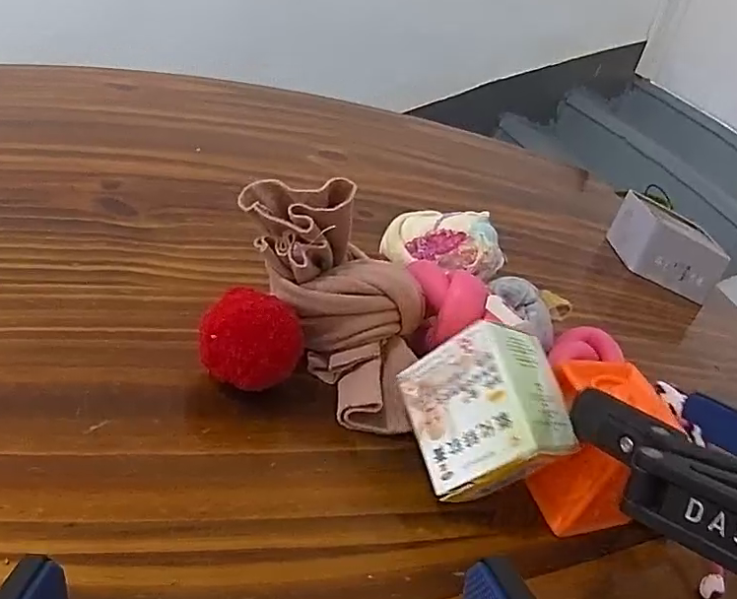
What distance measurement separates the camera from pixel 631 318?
1.472 feet

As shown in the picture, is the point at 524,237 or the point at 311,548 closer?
the point at 311,548

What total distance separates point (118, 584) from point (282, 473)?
0.074 metres

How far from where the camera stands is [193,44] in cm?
164.3

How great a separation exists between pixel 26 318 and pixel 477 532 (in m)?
0.206

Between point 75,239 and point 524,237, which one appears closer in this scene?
point 75,239

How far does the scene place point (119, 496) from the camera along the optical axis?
0.177m

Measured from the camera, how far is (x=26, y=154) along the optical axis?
0.365 meters

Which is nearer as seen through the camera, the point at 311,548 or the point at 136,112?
the point at 311,548

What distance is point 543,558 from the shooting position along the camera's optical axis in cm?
21.6

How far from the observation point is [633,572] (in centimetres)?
22.4

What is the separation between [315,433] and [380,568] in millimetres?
63

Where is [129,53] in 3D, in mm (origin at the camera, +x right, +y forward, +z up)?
(-666, 1601, 755)

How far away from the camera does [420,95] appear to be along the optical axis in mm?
1923

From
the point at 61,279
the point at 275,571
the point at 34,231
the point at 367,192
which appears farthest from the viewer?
the point at 367,192

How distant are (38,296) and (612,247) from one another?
0.525 m

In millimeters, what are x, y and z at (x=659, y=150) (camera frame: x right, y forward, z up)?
(889, 1658, 474)

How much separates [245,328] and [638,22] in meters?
2.248

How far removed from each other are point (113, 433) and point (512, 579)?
0.151m

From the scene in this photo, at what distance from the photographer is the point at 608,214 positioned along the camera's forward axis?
692mm

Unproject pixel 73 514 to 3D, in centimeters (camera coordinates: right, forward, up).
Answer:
(-9.1, 16.4, -6.6)

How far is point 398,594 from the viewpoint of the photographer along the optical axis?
182 millimetres

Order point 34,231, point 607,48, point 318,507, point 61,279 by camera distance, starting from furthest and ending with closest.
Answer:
point 607,48
point 34,231
point 61,279
point 318,507
